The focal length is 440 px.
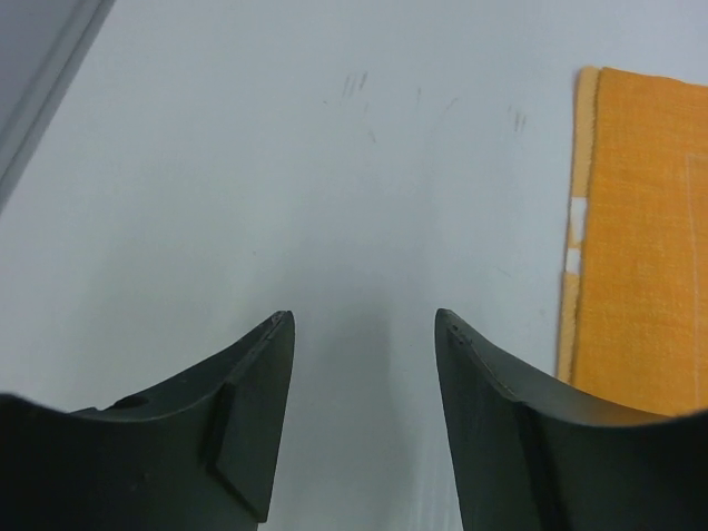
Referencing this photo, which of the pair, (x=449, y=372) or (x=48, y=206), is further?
(x=48, y=206)

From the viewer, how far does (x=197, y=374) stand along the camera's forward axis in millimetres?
92

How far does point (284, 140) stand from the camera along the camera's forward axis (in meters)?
0.230

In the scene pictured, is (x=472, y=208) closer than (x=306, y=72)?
Yes

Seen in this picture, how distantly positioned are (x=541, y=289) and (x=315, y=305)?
0.102 meters

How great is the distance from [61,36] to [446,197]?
26.1 cm

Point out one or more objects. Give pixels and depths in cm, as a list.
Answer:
- mat [638, 233]: 20.0 cm

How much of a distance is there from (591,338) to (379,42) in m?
0.198

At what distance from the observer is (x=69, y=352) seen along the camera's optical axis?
0.191 metres

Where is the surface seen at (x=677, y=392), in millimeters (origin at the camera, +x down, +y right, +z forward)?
(51, 131, 172)

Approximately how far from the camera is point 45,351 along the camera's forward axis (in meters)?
0.192

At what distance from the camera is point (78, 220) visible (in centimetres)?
21.6

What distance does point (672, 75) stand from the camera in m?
0.237

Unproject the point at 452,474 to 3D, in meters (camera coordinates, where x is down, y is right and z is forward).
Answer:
(0.081, 0.038, 0.167)

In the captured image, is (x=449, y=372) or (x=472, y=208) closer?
(x=449, y=372)

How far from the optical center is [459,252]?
7.96 inches

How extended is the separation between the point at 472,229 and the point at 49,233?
0.207 meters

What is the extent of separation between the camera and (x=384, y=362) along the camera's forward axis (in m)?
0.184
